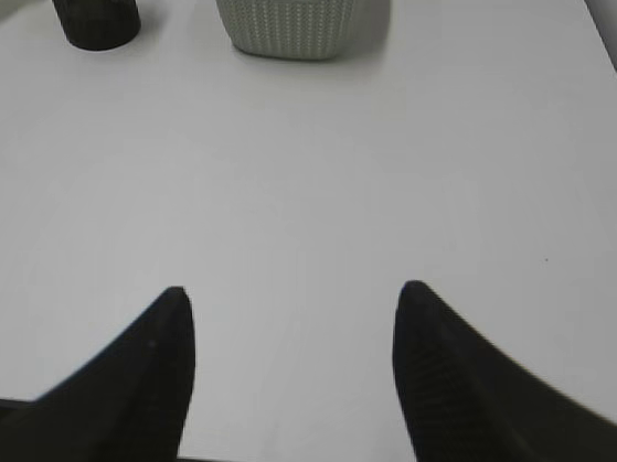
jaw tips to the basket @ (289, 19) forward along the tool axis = 16.5 in
